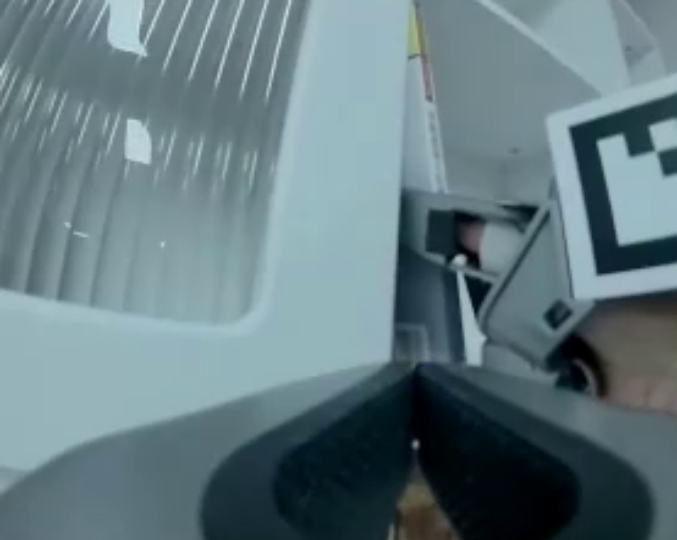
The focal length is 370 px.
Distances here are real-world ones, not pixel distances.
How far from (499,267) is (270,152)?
0.11 meters

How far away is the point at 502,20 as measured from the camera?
252mm

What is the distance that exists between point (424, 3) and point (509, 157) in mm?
356

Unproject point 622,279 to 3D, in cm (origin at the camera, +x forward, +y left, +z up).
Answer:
(8.9, -8.1, -0.7)

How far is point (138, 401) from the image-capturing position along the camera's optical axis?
0.407ft

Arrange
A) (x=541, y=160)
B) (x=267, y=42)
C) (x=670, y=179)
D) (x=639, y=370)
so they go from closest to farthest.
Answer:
(x=670, y=179) < (x=639, y=370) < (x=267, y=42) < (x=541, y=160)

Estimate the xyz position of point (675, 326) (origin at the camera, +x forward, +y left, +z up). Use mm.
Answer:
(99, -114, -27)

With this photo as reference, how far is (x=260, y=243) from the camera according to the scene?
147 mm

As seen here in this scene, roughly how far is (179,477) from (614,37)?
2.170 ft

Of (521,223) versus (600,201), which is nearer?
(600,201)

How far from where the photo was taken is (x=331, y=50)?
0.509ft

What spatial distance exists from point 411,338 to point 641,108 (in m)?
0.16

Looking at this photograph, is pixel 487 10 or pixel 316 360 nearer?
pixel 316 360

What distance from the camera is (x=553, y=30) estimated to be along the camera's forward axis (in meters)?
0.47

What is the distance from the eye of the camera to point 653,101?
7.8 centimetres

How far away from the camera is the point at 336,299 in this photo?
6.10 inches

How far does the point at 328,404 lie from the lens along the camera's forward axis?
8.6 centimetres

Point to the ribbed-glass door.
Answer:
(81, 96)
